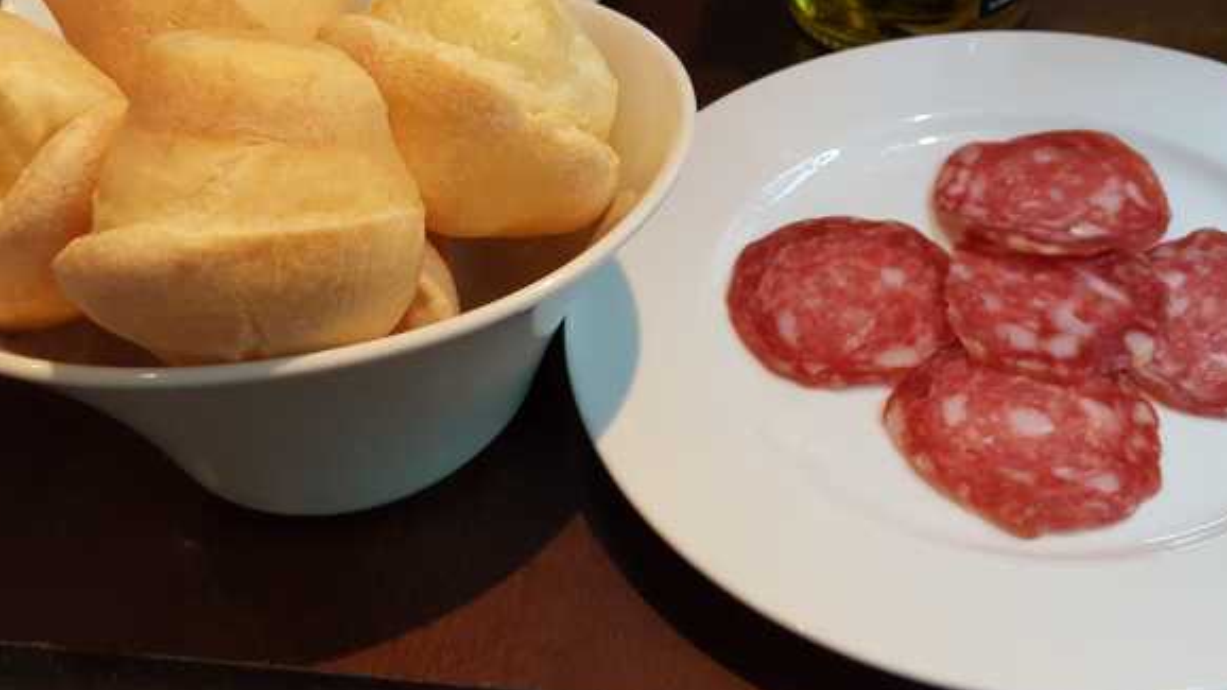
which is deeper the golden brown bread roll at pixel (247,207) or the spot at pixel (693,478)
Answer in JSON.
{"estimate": "spot at pixel (693,478)"}
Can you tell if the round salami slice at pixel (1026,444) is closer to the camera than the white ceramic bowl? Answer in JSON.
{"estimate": false}
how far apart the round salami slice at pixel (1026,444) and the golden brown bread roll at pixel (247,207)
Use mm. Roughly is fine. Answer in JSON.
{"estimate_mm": 190}
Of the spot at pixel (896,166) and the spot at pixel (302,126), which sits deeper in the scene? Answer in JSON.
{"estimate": "spot at pixel (896,166)"}
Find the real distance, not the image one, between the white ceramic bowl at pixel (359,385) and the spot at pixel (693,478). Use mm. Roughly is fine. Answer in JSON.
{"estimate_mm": 83}
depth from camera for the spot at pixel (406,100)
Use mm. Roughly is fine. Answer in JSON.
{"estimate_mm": 360}
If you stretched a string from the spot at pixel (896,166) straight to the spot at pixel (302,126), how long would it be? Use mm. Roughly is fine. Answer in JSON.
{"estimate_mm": 213}
